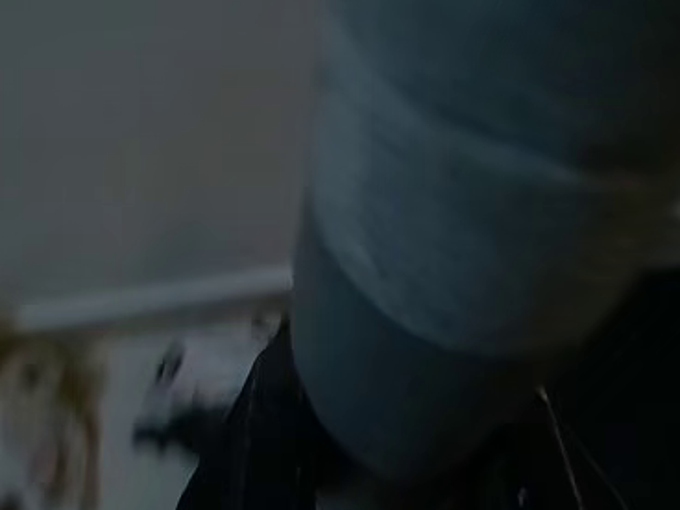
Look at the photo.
- What's the depth to the point at (481,400), in m?
- Approximately 0.07 metres
- What's the depth to the point at (595,215), in m?
- Approximately 0.07 metres
- What's the depth to the point at (159,440), in m?
- Approximately 0.91 metres
- What's the depth to the point at (230,320), in m?
- Approximately 0.96 metres
